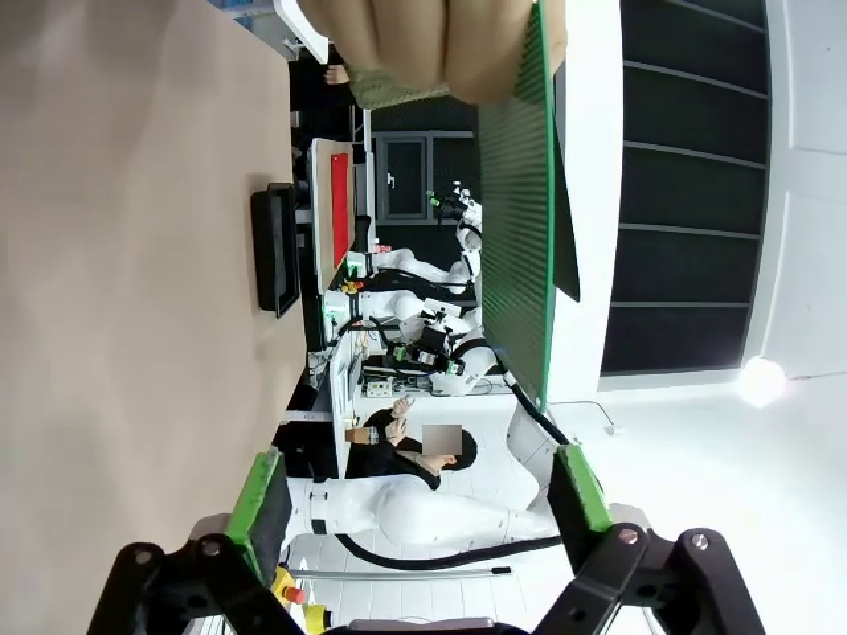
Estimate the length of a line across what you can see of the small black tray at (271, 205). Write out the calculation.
Real size ~ 18.9 cm
Edge pixels: (271, 183), (279, 317)
Size in the image = sqrt((279 - 271)**2 + (317 - 183)**2) = 134 px
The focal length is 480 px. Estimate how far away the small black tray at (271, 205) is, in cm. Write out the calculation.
Depth = focal length * real size / size in the image = 480 * 18.9 / 134 = 67.7 cm
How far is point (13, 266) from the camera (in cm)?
18.3
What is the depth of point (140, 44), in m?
0.28
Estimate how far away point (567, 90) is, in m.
3.95
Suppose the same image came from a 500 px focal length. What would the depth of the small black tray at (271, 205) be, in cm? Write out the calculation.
Depth = focal length * real size / size in the image = 500 * 18.9 / 134 = 70.5 cm
